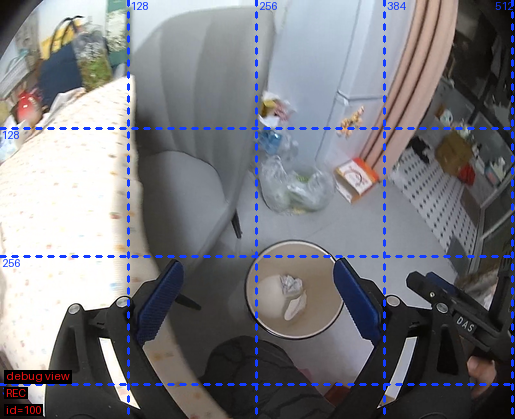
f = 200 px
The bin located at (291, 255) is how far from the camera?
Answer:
53.2 cm
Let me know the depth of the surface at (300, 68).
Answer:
75.4 cm
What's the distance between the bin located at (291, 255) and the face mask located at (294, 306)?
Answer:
21.2 cm
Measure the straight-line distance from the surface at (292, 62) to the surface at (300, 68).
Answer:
5.9 cm
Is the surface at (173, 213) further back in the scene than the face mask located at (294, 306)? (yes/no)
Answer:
no
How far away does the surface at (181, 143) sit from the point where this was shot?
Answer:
58.7 cm
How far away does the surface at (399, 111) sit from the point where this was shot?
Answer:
79.1 cm
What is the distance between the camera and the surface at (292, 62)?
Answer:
76.9 cm
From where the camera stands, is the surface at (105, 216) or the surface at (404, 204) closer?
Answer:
the surface at (105, 216)
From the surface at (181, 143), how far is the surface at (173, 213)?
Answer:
25.0 cm
